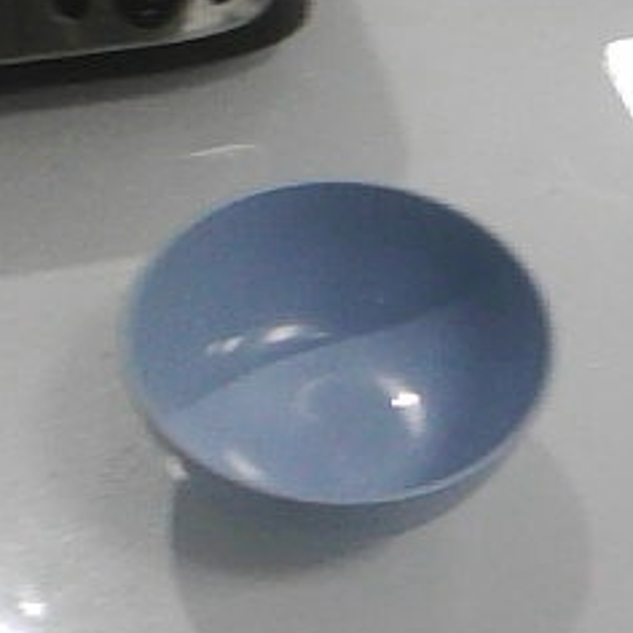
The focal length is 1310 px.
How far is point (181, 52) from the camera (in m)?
0.549
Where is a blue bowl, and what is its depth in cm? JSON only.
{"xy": [339, 350], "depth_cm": 46.3}
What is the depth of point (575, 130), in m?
0.562
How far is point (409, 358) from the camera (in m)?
0.462
